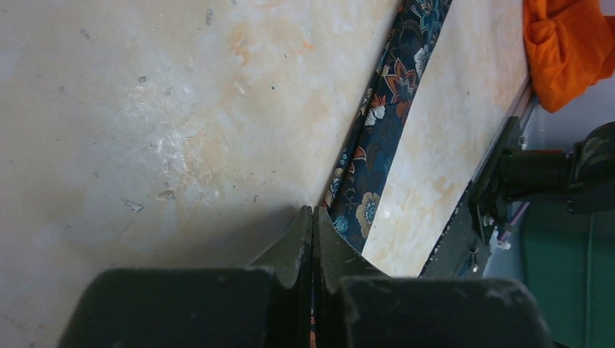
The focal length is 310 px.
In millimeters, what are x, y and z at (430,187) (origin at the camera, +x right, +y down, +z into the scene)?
(97, 11, 258)

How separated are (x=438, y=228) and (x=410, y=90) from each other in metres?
0.138

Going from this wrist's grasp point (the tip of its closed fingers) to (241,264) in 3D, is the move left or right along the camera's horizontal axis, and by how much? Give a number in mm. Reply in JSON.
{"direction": "left", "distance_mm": 29}

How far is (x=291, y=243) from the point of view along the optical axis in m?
0.100

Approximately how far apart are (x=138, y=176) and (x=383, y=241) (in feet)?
0.514

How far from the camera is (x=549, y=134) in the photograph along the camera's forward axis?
611mm

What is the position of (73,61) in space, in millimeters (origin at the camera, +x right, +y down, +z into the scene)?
(-66, -31, 85)

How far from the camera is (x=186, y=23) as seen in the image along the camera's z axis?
0.107m

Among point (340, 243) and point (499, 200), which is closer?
point (340, 243)

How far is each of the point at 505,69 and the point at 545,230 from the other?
0.851 ft

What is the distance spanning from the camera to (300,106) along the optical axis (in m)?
0.148

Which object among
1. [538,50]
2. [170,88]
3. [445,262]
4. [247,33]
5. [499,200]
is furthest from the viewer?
[538,50]

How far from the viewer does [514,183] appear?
35.9cm

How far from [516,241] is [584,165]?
0.729 ft

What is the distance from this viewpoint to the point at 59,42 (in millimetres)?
83

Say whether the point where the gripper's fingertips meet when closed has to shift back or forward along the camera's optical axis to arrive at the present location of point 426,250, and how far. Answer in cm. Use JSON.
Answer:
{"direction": "forward", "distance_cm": 11.1}

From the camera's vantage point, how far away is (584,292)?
1.535 feet

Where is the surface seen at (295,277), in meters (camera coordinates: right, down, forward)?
(-0.004, 0.024, 0.073)

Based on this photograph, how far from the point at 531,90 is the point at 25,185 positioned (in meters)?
0.653

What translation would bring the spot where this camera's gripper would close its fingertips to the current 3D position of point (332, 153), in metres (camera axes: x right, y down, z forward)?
(0.011, -0.030, 0.017)

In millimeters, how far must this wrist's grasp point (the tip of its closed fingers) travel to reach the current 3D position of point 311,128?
42

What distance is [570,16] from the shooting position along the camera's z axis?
47.3cm

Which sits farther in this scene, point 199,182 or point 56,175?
point 199,182

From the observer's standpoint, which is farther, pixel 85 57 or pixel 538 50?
pixel 538 50

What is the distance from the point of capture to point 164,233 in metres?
0.106

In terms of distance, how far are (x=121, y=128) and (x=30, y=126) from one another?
2.1cm

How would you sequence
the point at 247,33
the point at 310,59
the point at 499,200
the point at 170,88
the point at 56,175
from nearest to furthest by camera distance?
the point at 56,175 → the point at 170,88 → the point at 247,33 → the point at 310,59 → the point at 499,200
